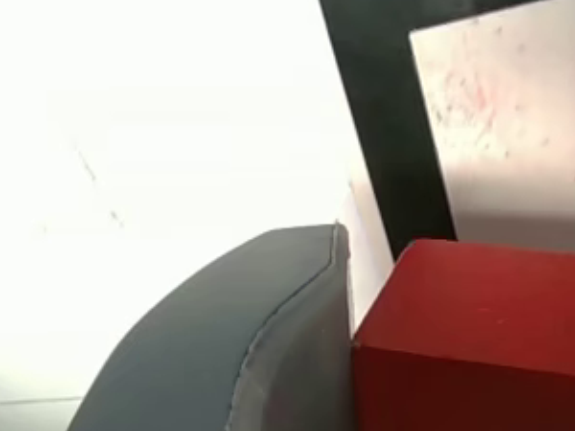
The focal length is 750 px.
Which is nearer to us in this shot, the surface at x=347, y=125 or the surface at x=14, y=307? Reply in plain English.
Answer:
I'd say the surface at x=347, y=125.
Estimate how far from the lens the surface at x=411, y=71 is. Answer in metres. Reply in plain English.
Answer:
That's 0.173 metres.
Tell me if the surface at x=390, y=140 is beyond 0.08 metres from the camera.
Answer:
yes
Next, the distance between the surface at x=347, y=125 and the surface at x=106, y=69. Answer in metres. Reply in plain English.
Answer:
Close to 0.064 metres.
Find the depth of the surface at x=106, y=69. Answer in metres. Reply in plain English.
Answer:
It's about 0.199 metres away.
